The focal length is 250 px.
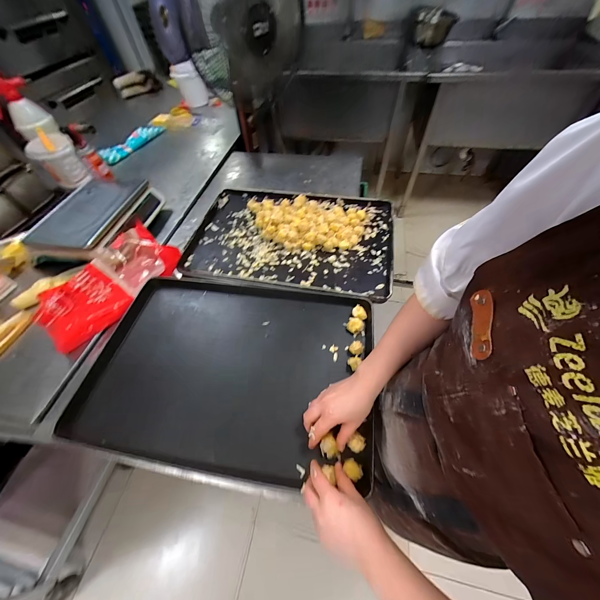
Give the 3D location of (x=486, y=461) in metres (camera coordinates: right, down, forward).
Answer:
(0.150, 0.130, 0.203)

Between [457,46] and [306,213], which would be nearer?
[306,213]

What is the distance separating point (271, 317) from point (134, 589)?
1.379 m

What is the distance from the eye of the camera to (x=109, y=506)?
1.148 metres

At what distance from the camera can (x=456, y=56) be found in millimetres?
1281

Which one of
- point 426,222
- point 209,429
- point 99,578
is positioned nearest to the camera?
point 209,429

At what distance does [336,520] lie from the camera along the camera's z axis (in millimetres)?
323

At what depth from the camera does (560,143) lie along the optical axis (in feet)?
0.669

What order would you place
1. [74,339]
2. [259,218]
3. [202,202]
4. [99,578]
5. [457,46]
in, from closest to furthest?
[74,339], [259,218], [202,202], [99,578], [457,46]

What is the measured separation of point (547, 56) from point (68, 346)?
230.8 centimetres

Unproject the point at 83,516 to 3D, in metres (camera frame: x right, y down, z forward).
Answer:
(-0.931, 0.928, 1.082)

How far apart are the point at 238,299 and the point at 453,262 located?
507 mm

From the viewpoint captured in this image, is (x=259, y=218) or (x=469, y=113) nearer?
(x=259, y=218)

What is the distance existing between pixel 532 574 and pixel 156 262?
796mm

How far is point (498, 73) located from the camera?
4.240ft

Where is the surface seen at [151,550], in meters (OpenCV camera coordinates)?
(-0.668, 1.126, 1.135)

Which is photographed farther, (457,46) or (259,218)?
(457,46)

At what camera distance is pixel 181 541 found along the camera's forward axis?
118.1 centimetres

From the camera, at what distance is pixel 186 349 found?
1.987ft

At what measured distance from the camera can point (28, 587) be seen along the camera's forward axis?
0.814 meters

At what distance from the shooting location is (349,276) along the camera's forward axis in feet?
2.231

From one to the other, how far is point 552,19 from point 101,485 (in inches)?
118.69

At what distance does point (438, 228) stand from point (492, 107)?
0.732m
